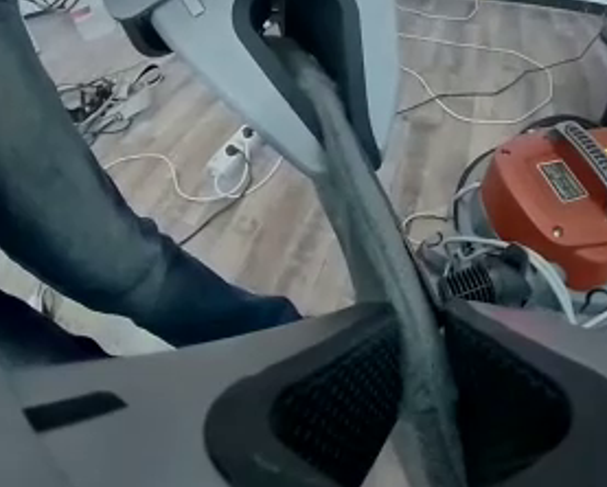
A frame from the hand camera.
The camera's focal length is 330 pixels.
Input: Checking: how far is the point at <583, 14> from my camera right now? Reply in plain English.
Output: The estimated depth of the point at <583, 14> from the camera is 1.103 m.
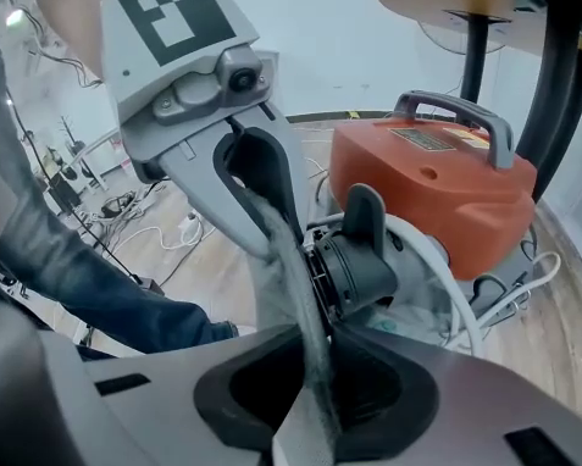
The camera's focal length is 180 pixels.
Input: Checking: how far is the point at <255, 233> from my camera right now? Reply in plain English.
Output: The estimated depth of the point at <255, 233> from the camera is 0.123 m.
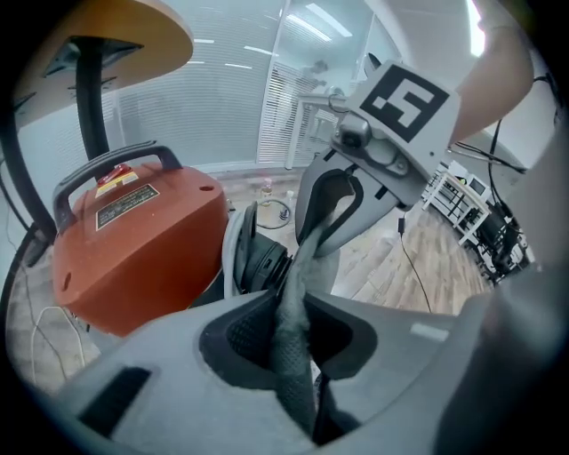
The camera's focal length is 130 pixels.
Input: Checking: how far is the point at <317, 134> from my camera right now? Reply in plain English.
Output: The estimated depth of the point at <317, 134> from the camera is 1.304 m.
